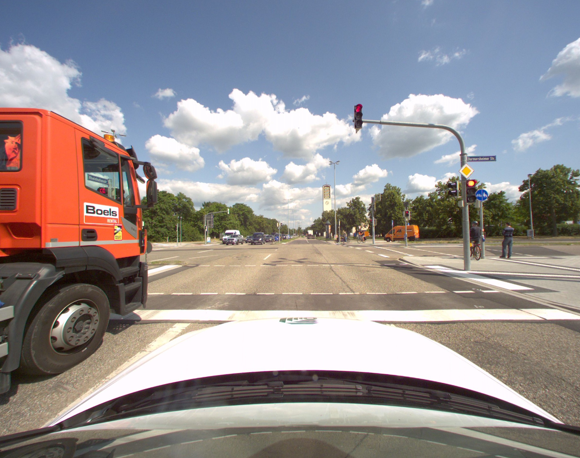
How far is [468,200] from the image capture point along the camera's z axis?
7933 millimetres

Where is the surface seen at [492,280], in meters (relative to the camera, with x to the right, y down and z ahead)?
(5.80, 1.45, 6.46)

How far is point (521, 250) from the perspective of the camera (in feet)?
47.2

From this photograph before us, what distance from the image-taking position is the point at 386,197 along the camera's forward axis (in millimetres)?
55887

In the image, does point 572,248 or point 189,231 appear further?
point 189,231

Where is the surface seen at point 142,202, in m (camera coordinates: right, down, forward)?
(-2.49, -0.43, 3.95)

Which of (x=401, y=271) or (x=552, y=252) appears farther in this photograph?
(x=552, y=252)

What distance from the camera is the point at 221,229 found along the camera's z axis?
80.3 m

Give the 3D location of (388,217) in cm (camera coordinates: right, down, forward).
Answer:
(2330, -263, 5411)

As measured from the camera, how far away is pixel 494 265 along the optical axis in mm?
9003

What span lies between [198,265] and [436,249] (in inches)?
641

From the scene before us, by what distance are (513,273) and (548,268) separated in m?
2.10

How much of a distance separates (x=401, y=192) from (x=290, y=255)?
165ft

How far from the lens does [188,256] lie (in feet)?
50.6

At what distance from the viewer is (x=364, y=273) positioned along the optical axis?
8.23 m

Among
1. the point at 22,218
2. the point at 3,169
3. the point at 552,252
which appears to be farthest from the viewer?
the point at 552,252

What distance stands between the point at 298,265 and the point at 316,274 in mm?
2139

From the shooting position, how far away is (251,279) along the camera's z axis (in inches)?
293

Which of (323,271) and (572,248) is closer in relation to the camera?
(323,271)

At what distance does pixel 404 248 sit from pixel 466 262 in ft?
27.0

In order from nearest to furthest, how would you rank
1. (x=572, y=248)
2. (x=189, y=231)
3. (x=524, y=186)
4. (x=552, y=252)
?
(x=552, y=252), (x=572, y=248), (x=524, y=186), (x=189, y=231)

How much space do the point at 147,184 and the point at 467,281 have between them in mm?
8277

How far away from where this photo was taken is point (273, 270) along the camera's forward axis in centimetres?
895
